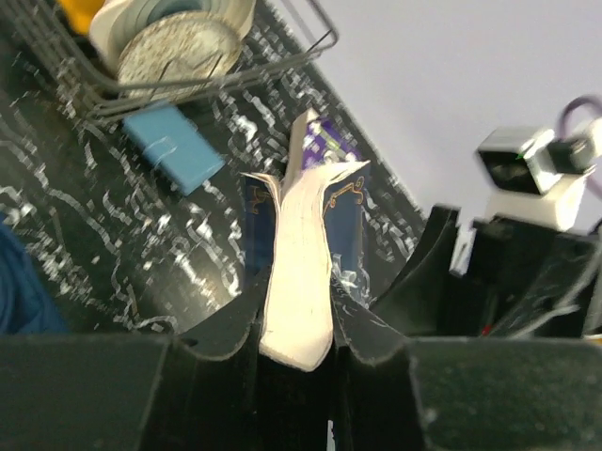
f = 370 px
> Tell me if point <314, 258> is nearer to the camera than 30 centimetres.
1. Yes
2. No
1
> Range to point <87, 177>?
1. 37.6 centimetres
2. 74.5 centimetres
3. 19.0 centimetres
1
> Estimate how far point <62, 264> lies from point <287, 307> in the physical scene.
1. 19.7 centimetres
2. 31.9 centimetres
2
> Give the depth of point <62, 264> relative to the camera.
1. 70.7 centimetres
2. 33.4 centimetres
2
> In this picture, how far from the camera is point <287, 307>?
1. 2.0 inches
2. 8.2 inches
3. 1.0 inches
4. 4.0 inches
4
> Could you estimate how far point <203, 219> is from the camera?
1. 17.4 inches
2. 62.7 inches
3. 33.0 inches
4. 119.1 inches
1
